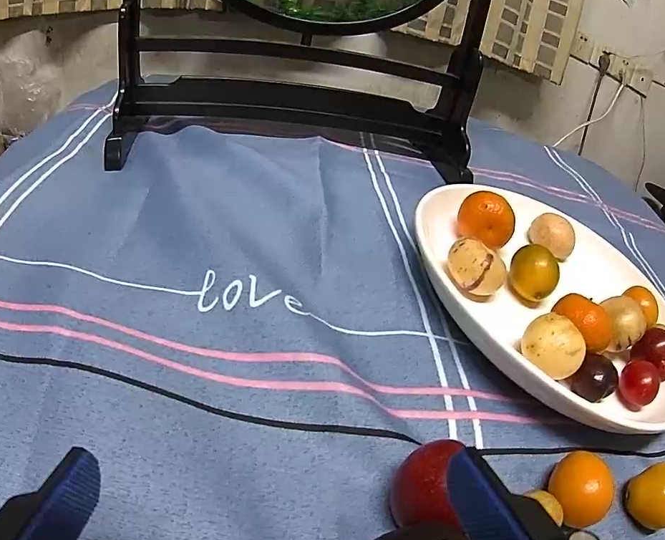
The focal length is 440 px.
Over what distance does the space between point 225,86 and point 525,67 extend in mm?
822

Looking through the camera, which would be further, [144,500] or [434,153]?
[434,153]

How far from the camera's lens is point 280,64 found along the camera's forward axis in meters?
0.991

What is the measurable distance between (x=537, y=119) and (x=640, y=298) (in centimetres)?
96.2

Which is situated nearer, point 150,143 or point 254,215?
point 254,215

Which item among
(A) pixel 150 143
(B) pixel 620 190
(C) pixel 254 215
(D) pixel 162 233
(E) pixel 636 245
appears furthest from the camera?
(B) pixel 620 190

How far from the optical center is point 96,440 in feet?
0.491

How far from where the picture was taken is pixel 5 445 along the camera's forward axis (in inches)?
5.30

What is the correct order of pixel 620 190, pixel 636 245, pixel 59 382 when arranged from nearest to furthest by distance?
1. pixel 59 382
2. pixel 636 245
3. pixel 620 190

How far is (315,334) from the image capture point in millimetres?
221

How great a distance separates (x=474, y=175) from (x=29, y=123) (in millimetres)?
1130

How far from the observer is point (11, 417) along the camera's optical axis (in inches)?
5.71

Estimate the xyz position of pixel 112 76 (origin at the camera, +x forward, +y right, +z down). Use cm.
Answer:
(95.1, -53.7, -51.8)

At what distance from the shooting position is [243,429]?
0.176 metres

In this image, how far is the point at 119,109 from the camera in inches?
13.69

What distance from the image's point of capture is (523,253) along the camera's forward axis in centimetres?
28.6

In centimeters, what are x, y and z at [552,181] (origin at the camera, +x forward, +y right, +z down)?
(50.5, 28.1, -11.8)

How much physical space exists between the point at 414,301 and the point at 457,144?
0.798 feet

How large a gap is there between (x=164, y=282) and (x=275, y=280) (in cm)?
6.4

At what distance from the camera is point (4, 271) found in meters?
0.207

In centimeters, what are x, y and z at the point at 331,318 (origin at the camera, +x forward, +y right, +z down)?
(24.6, -0.1, 2.7)

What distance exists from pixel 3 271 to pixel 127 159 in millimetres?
181

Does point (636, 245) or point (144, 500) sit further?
point (636, 245)
